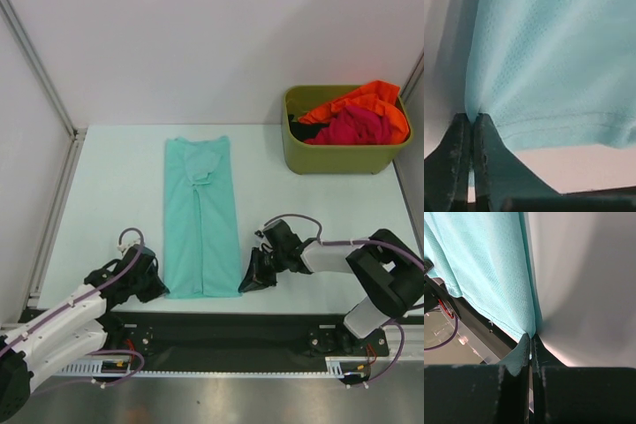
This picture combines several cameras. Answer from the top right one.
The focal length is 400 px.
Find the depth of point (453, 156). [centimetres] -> 10.0
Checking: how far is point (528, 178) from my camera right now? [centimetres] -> 8.9
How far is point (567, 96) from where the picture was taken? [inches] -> 6.8
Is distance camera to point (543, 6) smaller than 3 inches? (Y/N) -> N
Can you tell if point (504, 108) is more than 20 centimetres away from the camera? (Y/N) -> N
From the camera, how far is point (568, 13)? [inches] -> 5.7
